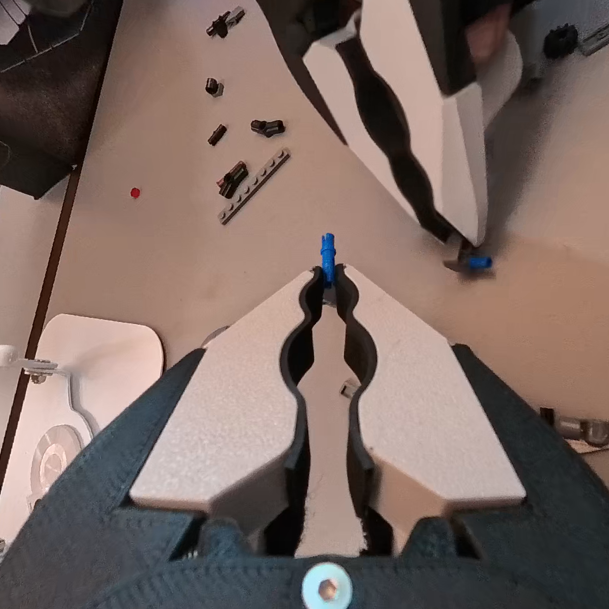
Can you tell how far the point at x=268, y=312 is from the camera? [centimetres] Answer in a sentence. The point at x=268, y=312 appears at a camera distance of 10.8 cm.
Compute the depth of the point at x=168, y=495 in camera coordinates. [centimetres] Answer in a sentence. The point at x=168, y=495 appears at a camera distance of 6.5 cm.
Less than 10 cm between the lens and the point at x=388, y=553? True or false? False
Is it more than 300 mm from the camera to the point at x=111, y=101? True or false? True
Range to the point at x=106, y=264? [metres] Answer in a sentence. Measured from the camera, the point at x=106, y=264 is 0.348 m away.
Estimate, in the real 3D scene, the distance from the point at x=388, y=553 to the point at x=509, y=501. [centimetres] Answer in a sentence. A string stretched from the point at x=388, y=553 to the point at x=509, y=501 would measure 14.1 cm.
